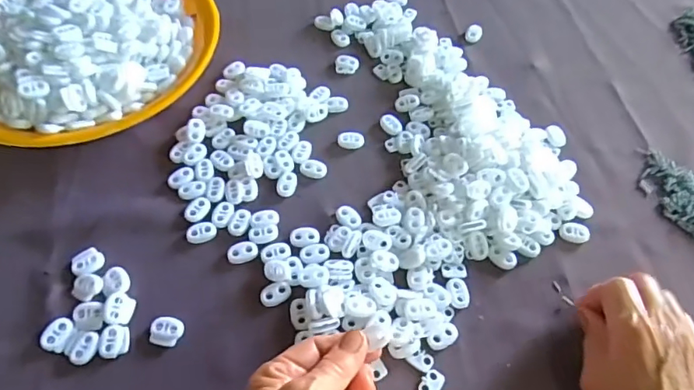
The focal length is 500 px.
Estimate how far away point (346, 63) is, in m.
0.484
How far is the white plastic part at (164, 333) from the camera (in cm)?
34.6
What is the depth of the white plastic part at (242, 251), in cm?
37.9
